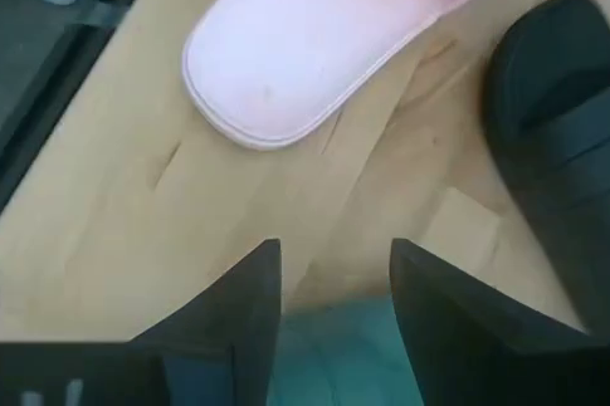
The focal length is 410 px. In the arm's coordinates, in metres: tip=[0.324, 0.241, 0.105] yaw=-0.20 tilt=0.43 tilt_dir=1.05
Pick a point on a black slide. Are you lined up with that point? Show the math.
Black slide: pixel (608, 167)
Going straight down, the gripper lands at: (292, 225)
Error right in the image ≈ 0.152 m
Error up in the image ≈ 0.030 m
Image right, in the arm's axes = (cos(yaw), sin(yaw)) = (cos(-0.20), sin(-0.20)) = (0.980, -0.199)
Image up, in the arm's axes = (-sin(yaw), cos(yaw)) = (0.199, 0.980)
Move = error right * image right + error up * image up = 0.152 * (0.980, -0.199) + 0.030 * (0.199, 0.980) = (0.155, -0.001) m
Target = tip + move = (0.324, 0.241) + (0.155, -0.001) = (0.479, 0.240) m
Distance to move = sqrt(0.155^2 + (-0.001)^2) = 0.155 m
Lined up (within 0.02 m)? 0.155 >= 0.02, so no
